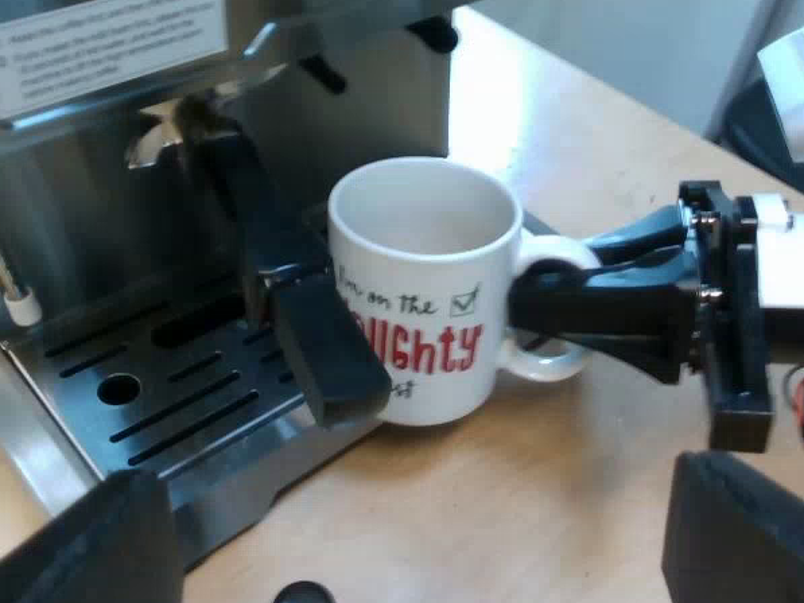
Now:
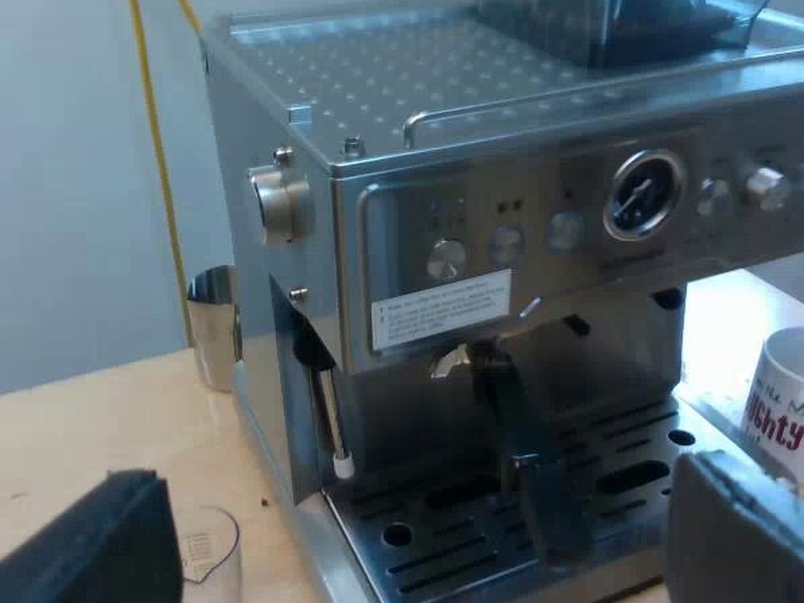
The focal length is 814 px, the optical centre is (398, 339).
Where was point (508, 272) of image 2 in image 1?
out of view
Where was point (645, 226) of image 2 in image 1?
out of view
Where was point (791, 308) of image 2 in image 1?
[547, 66]
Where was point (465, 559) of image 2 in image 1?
[214, 406]
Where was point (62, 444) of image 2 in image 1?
out of view
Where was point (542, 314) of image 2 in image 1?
[278, 51]
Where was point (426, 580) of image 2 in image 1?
[164, 442]
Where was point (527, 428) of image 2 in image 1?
[276, 227]
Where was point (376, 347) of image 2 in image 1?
[2, 115]
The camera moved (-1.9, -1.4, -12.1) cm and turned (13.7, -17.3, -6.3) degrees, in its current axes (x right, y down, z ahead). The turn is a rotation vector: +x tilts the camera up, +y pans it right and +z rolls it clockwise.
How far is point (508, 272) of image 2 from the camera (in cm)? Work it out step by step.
In image 1: out of view, so can't triangulate
Estimated depth ≈ 37.1 cm
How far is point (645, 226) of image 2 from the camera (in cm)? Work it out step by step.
In image 1: out of view, so can't triangulate
Estimated depth ≈ 39.4 cm
